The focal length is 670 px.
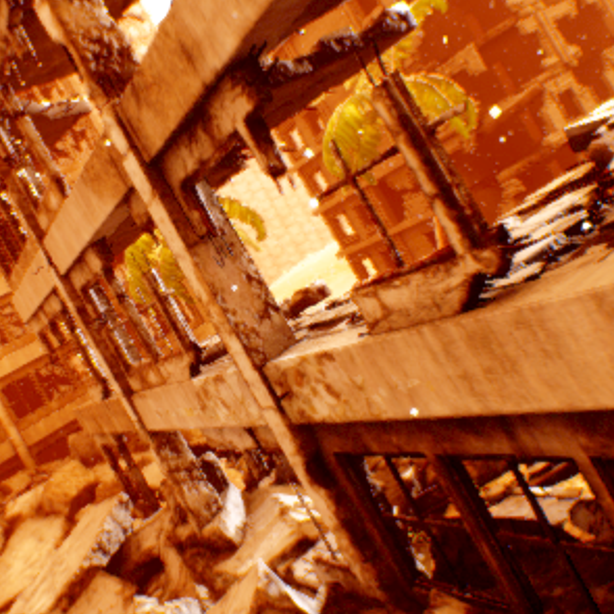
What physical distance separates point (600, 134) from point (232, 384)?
530 centimetres

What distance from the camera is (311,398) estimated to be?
20.7ft

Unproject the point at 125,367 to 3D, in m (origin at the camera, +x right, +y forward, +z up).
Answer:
(-3.08, 10.83, -1.01)

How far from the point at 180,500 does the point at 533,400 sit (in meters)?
8.35

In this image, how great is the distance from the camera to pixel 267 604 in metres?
7.06

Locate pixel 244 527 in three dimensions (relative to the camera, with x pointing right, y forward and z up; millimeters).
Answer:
(-1129, 11300, -3701)

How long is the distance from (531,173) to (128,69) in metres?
34.3

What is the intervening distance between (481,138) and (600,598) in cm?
3022

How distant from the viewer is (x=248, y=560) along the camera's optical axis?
33.4 ft

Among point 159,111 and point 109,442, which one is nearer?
point 159,111

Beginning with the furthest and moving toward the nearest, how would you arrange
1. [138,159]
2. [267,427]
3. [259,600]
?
[267,427] > [259,600] > [138,159]

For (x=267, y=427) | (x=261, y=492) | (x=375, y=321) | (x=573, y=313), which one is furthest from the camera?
(x=261, y=492)

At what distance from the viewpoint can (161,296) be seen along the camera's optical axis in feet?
27.3

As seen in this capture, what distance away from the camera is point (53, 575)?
12.7m

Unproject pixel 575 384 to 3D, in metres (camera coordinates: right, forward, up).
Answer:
(1.44, 3.99, -0.42)

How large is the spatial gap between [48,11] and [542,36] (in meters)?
30.7

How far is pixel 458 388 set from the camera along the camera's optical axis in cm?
472

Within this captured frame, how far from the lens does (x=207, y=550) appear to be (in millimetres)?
11257

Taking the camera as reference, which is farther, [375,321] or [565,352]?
[375,321]

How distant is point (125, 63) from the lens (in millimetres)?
6612

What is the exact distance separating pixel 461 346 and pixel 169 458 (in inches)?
306

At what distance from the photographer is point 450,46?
1445 inches
